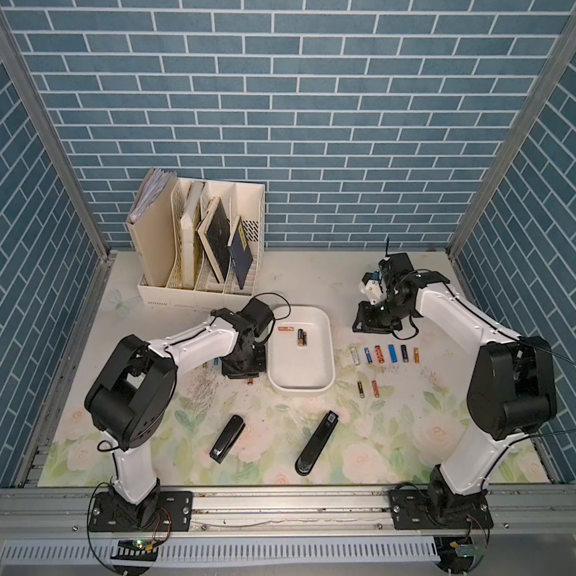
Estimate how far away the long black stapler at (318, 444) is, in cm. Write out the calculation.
Edges: (298, 474), (337, 413)
Real size ≈ 15.5 cm
Apparent size = √((337 − 298)² + (474 − 413)²) = 72 px
Focal length ≈ 370 px
Depth = focal length × real size ÷ apparent size = 370 × 15.5 ÷ 72 = 79.7 cm
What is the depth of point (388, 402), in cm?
91.1
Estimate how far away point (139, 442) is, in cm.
49.8
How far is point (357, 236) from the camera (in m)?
1.23
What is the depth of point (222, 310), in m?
0.71
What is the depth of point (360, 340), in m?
1.02
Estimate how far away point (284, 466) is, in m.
0.81
